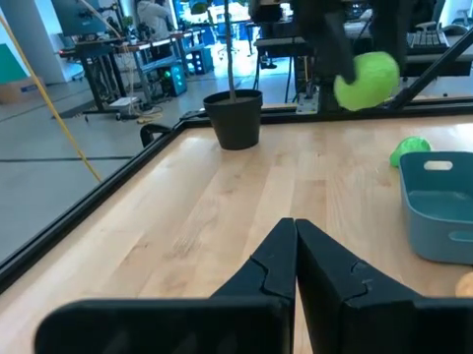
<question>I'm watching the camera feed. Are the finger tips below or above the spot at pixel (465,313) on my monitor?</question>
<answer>The finger tips appear above the spot at pixel (465,313) in the photo.</answer>
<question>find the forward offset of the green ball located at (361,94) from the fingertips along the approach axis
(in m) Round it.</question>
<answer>Still 0.18 m.</answer>
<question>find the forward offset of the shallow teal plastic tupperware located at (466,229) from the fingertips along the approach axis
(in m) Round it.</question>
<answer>Still 0.16 m.</answer>
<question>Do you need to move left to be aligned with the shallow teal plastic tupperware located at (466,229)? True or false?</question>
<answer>False</answer>
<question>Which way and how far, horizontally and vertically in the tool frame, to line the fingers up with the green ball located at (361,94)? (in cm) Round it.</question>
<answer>To line the gripper up with the green ball located at (361,94) in its own frame, it should move 7 cm to the right and 3 cm up.</answer>
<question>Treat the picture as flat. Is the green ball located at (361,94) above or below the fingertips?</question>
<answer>The green ball located at (361,94) appears above the fingertips in the picture.</answer>
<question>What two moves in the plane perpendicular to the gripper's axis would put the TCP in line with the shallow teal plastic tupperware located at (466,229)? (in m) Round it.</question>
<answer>Move the gripper 0.17 m to the right and 0.08 m down.</answer>
